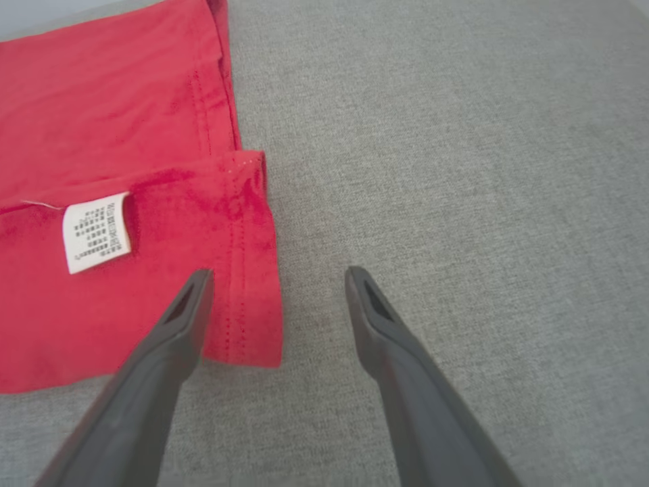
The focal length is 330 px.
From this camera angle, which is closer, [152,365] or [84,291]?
[152,365]

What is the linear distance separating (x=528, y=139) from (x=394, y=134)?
6.2cm

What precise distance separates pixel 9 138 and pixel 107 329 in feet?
0.429

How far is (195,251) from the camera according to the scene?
134mm

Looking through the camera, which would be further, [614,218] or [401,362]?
[614,218]

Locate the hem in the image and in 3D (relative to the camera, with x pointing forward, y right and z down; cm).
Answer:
(236, 224), at (13.9, -3.7, -0.8)

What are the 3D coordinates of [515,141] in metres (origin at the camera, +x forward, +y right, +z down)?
(0.164, 0.089, -0.048)

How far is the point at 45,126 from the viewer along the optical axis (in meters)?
0.164

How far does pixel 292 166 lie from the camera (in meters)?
0.155

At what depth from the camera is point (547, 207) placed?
0.148 meters

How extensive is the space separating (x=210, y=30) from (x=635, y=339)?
0.255 meters

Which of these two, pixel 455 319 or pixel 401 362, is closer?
pixel 401 362

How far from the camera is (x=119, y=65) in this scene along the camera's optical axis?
0.622ft

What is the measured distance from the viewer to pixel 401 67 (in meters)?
0.188

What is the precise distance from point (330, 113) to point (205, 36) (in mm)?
97

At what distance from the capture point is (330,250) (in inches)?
5.33

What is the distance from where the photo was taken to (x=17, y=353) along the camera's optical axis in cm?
11.4

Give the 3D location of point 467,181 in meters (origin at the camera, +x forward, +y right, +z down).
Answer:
(0.153, 0.062, -0.027)
